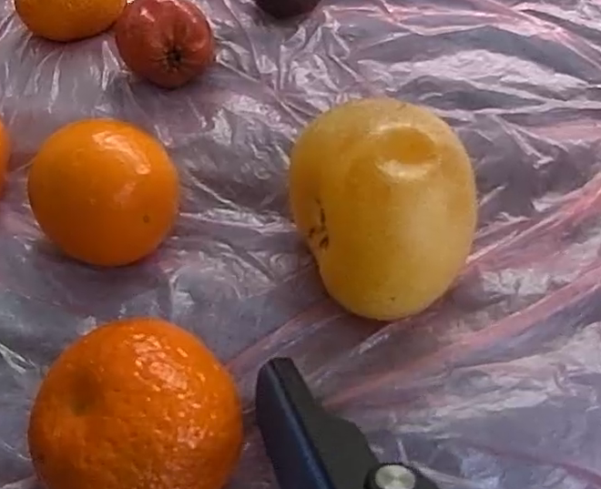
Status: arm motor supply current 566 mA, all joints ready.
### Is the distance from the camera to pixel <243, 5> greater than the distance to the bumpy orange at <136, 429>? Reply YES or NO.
YES

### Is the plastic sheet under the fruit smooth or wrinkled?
The plastic sheet is wrinkled.

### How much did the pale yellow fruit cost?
Can't tell from the photo.

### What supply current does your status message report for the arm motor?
The arm motor supply current is 566 mA.

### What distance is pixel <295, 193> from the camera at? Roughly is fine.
Pixel <295, 193> sits about 137 millimeters away.

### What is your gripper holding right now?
My gripper doesn't appear to be holding anything.

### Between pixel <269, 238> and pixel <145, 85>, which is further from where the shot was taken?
Pixel <145, 85>.

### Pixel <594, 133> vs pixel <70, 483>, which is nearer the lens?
Pixel <70, 483>.

